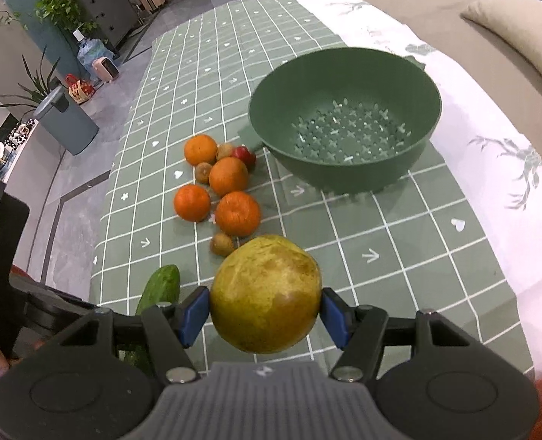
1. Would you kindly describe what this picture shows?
A black gripper holds a large yellow-green round fruit above a table with a checked cloth, a bowl, several small round fruits and a long green vegetable.
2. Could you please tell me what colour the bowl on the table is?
The bowl is dark green.
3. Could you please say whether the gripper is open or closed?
Closed around a round fruit.
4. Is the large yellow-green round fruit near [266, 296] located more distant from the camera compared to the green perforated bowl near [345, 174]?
no
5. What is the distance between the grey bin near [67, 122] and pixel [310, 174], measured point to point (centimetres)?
Straight line: 162.5 centimetres.
